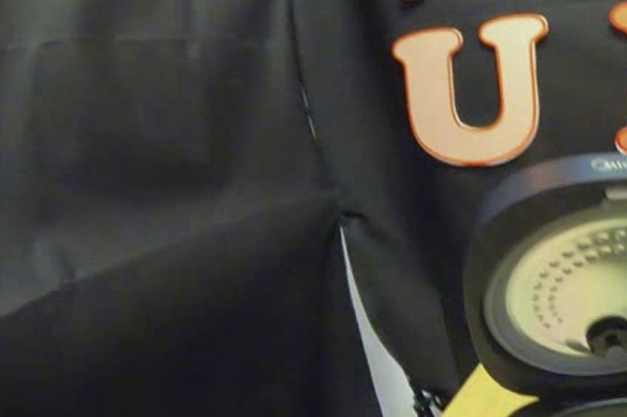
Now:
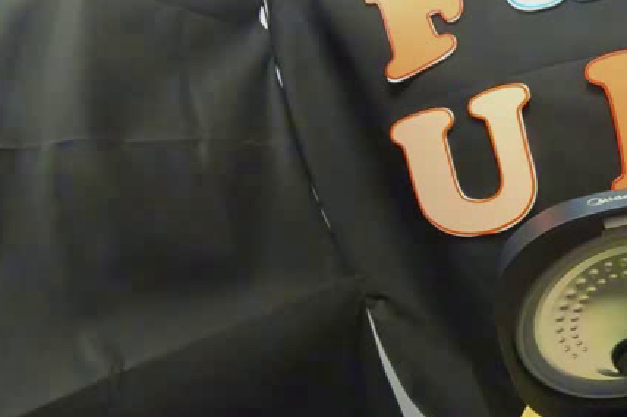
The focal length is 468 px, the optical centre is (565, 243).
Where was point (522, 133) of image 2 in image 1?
[532, 67]
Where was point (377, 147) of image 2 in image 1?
[377, 59]
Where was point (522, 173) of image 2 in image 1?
[524, 107]
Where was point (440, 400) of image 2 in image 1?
[403, 332]
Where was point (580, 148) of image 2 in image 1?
[590, 89]
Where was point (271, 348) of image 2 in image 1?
[234, 266]
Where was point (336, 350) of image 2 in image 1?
[301, 266]
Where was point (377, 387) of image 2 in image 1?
[339, 310]
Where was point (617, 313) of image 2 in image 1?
[601, 288]
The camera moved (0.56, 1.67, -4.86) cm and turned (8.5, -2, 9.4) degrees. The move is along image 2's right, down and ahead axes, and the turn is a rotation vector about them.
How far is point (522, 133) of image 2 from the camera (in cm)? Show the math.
Same point in image 1: (532, 67)
Lens distortion: too large to triangulate
Estimated depth ~ 85.0 cm
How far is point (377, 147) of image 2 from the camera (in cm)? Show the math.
Same point in image 1: (377, 59)
Lens distortion: too large to triangulate
Estimated depth ~ 95.4 cm
